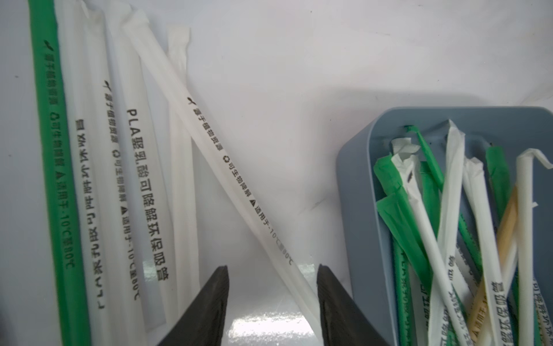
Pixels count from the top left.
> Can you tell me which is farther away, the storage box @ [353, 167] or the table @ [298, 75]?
The table.
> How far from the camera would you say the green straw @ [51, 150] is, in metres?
0.099 metres.
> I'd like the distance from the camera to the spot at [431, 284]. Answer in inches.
5.0 inches.
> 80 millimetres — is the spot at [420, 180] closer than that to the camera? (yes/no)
No.
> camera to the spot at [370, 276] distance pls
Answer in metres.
0.109 metres.
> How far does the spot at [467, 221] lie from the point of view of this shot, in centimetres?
15.8 centimetres.
